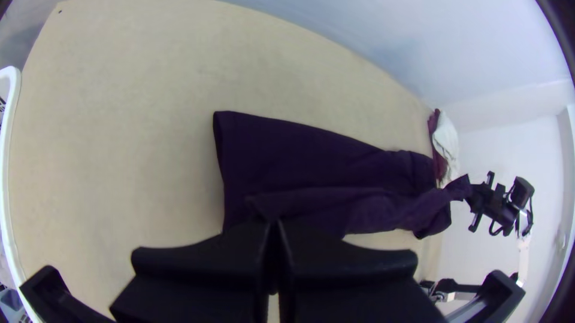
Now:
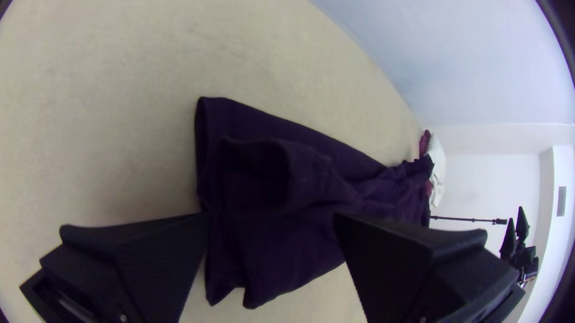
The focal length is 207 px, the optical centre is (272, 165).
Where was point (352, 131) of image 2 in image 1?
[340, 120]
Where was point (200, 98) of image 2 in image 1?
[215, 113]
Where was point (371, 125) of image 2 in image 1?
[361, 112]
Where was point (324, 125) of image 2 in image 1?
[312, 119]
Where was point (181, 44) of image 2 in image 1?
[196, 82]
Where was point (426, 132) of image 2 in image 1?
[435, 111]
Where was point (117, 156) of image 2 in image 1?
[167, 156]
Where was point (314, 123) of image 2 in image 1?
[301, 119]
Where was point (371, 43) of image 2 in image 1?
[361, 37]
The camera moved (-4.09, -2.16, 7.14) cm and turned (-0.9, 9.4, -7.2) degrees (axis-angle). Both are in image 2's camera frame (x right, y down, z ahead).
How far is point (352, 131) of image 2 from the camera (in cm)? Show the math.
Same point in image 1: (340, 120)
Lens distortion: small
Without the rotation = (340, 120) rotated by (0.9, -9.4, 7.2) degrees = (309, 125)
Shift in x = 309 − 352 = -43 px
Pixels from centre = 309 − 272 = 37 px
Depth = (focal length × move right − pixels from centre × move ahead) ÷ shift = (207 × (-4.09) − 37 × 7.14) ÷ (-43) = (-846.63 − 264.18) ÷ (-43) = -1110.81 ÷ (-43) = 25.8 cm
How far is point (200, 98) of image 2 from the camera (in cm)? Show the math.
Same point in image 1: (215, 113)
Lens distortion: too large to triangulate
Estimated depth ≈ 13.0 cm
